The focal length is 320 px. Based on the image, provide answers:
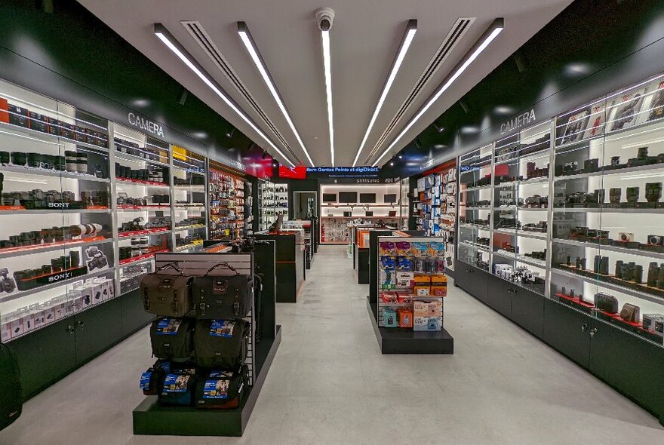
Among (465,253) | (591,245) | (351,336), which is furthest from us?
(465,253)

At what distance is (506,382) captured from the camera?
318 centimetres

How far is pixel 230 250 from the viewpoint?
348 cm

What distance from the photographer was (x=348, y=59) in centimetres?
439

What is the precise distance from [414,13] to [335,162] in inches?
461

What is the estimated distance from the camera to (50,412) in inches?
107

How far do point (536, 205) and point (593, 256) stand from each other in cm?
106

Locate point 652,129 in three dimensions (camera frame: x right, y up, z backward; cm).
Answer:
(304, 88, -306)

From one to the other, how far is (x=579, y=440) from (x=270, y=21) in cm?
459

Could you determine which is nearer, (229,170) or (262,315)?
(262,315)

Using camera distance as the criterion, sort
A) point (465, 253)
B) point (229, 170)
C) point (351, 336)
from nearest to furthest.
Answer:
point (351, 336), point (465, 253), point (229, 170)

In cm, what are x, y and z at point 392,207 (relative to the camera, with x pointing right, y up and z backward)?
(312, 80, -1661)

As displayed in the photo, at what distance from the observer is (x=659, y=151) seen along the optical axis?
2.94m

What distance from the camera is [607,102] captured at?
3369mm

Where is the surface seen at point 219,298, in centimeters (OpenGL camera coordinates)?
(-82, -56, -238)

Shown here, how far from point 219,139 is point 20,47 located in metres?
5.12

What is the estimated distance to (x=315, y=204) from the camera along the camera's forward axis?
1652cm

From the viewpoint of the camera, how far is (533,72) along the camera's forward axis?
4.32 metres

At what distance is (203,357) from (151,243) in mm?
3883

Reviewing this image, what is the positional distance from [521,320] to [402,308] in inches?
72.8

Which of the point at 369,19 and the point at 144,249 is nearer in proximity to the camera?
the point at 369,19

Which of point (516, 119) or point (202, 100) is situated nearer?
point (516, 119)

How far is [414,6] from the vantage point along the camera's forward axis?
3131 mm
